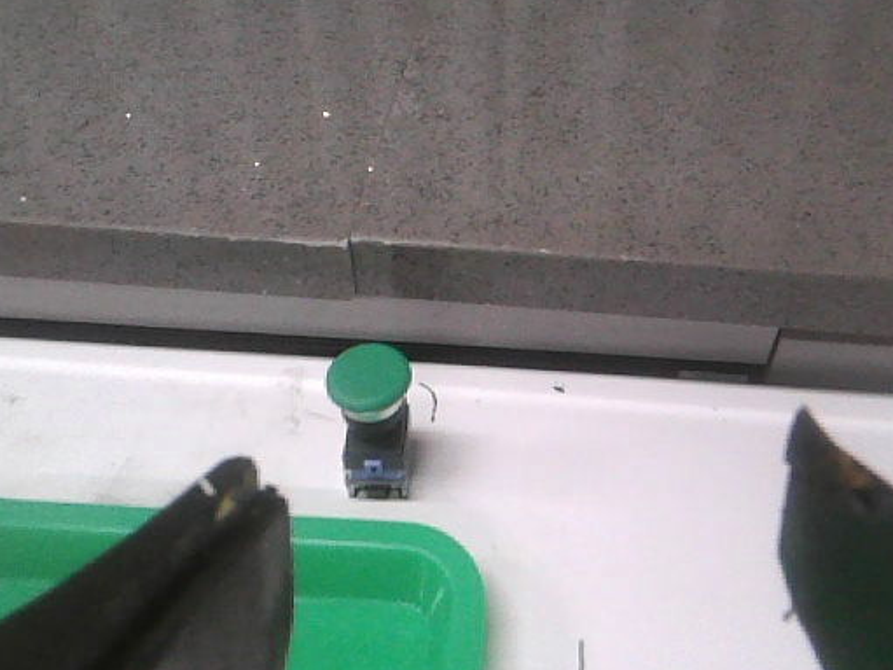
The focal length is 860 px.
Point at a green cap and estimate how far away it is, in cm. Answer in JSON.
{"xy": [371, 375], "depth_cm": 38.3}
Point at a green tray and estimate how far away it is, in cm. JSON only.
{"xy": [390, 604], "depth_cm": 38.3}
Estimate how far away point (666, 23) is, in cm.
59.7
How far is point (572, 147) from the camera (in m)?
0.48
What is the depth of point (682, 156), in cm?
48.3
